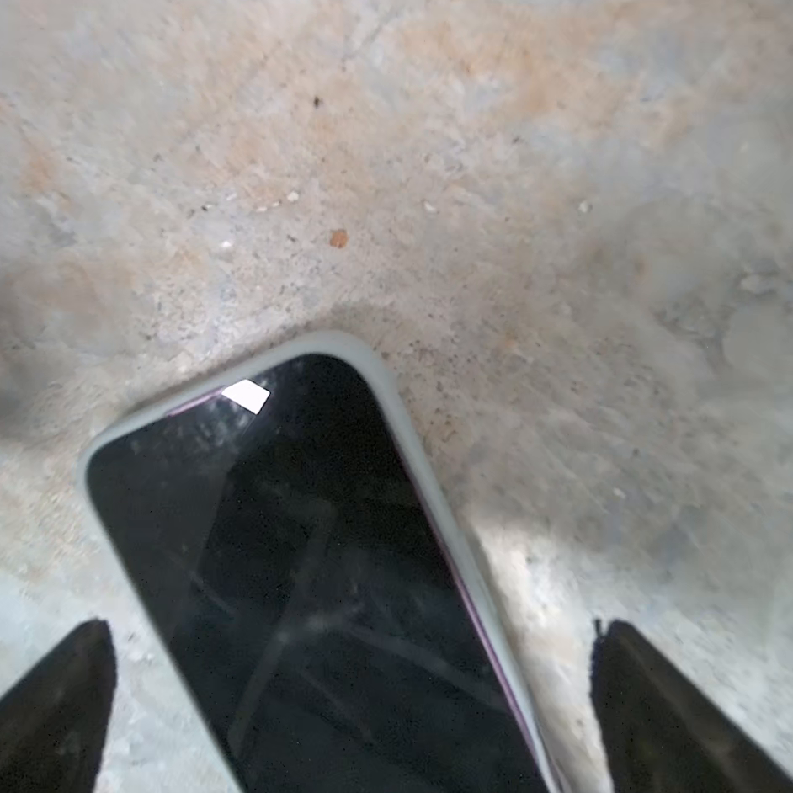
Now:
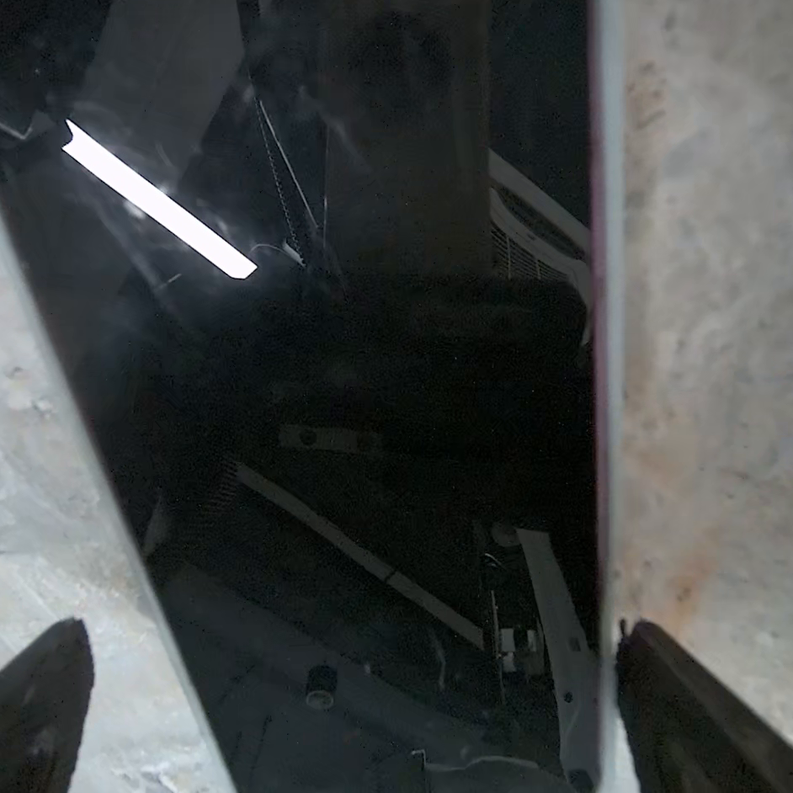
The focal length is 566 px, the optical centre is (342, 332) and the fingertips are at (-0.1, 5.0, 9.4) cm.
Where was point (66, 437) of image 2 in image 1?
[165, 675]
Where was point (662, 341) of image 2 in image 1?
[515, 558]
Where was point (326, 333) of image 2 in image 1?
[302, 598]
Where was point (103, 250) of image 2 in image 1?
[172, 571]
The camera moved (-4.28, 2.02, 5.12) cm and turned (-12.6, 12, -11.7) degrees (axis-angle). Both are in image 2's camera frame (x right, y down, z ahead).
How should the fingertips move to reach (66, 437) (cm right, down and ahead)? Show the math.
Match in image 1: (165, 675)
Lens distortion: small, but non-square pixels can throw off triangulation
Estimated depth ≈ 9.4 cm
Right of the camera = (x - centre x) × depth / focal length = (66 - 342) × 9.4 / 566 = -4.6 cm
Down from the camera = (y - centre y) × depth / focal length = (437 - 332) × 9.4 / 566 = 1.7 cm
From the fingertips = (right, down, depth) - fingertips = (-4.6, 1.7, 9.4) - (-0.1, 5.0, 9.4) = (-4.5, -3.3, 0.0) cm
Between the fingers? no
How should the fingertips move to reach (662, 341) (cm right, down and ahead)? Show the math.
Match in image 1: (515, 558)
Lens distortion: small
With the camera's turn undone = (515, 558) rotated by (12.6, -12, 11.7) degrees = (353, 434)
Disparity in x = 353 - 662 = -309 px
Pixels from centre = 353 - 342 = 11 px
Depth = (focal length × move right - pixels from centre × move ahead) / disparity = (566 × (-4.28) - 11 × 5.12) / (-309) = (-2422.48 - 56.32) / (-309) = -2478.8 / (-309) = 8.0 cm
Right of the camera = (x - centre x) × depth / focal length = (662 - 342) × 8.0 / 566 = 4.5 cm
Down from the camera = (y - centre y) × depth / focal length = (341 - 332) × 8.0 / 566 = 0.1 cm
From the fingertips = (right, down, depth) - fingertips = (4.5, 0.1, 8.0) - (-0.1, 5.0, 9.4) = (4.6, -4.9, -1.4) cm
Between the fingers? no
